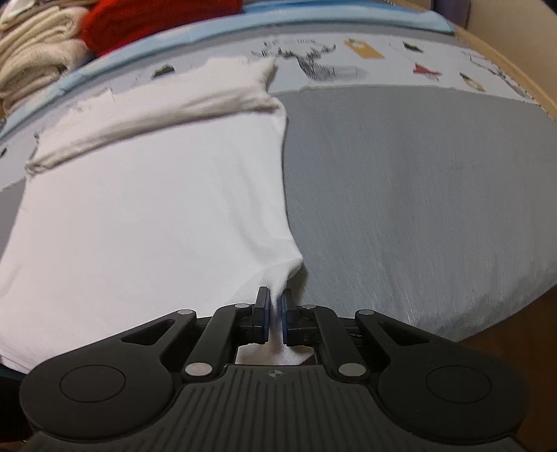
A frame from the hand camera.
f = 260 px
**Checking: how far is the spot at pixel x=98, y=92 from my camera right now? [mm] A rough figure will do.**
459 mm.

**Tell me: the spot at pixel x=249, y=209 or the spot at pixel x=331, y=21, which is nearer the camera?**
The spot at pixel x=249, y=209.

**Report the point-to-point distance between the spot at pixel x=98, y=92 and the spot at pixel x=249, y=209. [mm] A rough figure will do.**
567 mm.

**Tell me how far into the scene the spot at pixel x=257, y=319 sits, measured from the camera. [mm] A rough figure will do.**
96 mm.

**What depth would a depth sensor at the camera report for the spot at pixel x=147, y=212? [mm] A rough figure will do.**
246 mm.

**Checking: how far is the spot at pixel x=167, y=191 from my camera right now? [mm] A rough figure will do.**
259 mm.

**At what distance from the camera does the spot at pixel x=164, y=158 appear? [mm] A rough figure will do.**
287 mm.

